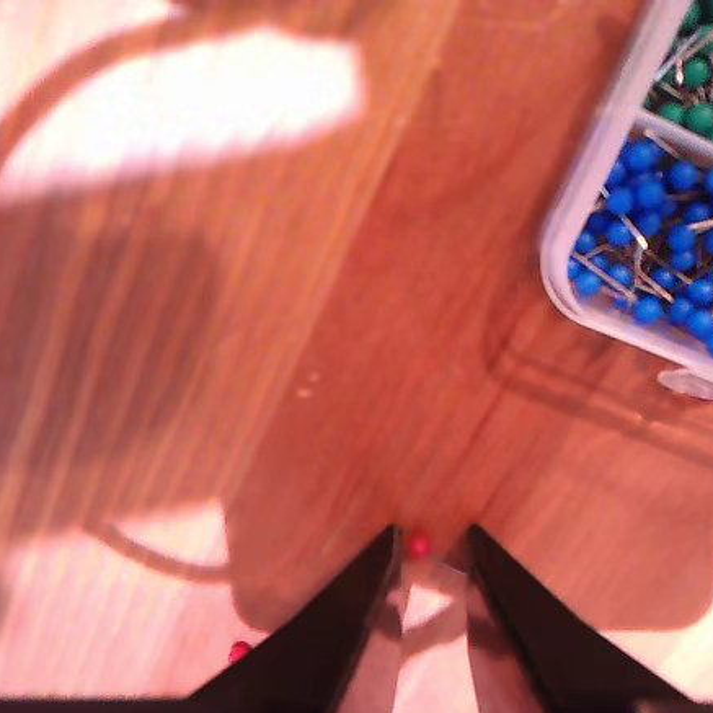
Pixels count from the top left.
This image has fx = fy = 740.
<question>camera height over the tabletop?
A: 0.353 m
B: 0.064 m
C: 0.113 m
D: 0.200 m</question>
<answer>C</answer>
